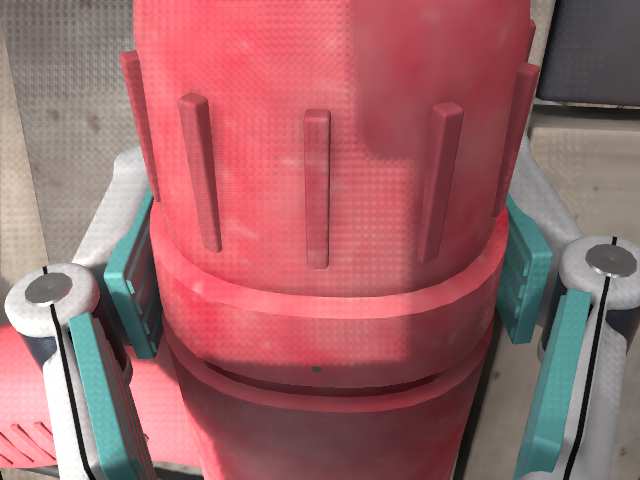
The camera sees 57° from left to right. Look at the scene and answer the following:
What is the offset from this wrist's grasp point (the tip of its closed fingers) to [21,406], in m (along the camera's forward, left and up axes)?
(0.007, 0.073, -0.049)

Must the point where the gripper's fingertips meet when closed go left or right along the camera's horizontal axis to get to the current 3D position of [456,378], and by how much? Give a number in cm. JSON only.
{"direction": "right", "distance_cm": 2.3}

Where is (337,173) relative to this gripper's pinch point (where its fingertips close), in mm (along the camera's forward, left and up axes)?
(-62, -1, -1)

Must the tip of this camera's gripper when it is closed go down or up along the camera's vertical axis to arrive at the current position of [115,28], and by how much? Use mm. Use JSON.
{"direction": "up", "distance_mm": 48}

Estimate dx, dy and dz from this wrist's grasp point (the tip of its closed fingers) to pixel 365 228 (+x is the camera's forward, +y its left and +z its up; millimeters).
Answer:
(-57, -5, -7)

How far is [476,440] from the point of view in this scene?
0.237 m

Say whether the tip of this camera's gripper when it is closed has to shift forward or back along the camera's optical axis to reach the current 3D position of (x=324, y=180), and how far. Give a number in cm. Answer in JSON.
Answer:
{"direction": "back", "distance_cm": 6.4}

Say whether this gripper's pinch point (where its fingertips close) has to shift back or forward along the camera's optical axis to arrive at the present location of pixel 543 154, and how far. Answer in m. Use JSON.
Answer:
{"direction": "forward", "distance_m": 0.045}

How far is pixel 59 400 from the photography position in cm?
9.2

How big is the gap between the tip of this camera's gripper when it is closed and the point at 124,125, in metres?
0.073

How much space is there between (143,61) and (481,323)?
67 millimetres

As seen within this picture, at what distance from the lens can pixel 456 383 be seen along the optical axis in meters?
0.104

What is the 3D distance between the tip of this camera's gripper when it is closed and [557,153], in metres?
0.086

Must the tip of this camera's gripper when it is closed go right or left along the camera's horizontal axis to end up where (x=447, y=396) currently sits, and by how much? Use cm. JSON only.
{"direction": "right", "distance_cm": 2.1}

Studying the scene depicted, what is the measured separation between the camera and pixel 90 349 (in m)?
0.091

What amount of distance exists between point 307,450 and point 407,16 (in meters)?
0.079

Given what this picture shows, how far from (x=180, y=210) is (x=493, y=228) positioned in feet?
0.161

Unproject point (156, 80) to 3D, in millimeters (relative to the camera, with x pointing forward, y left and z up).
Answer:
(75, 21, 20)

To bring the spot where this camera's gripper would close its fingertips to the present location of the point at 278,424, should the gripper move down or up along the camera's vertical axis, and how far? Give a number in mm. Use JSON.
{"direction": "down", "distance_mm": 41}

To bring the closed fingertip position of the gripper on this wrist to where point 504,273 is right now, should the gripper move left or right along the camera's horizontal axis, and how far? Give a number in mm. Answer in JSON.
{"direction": "right", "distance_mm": 35}
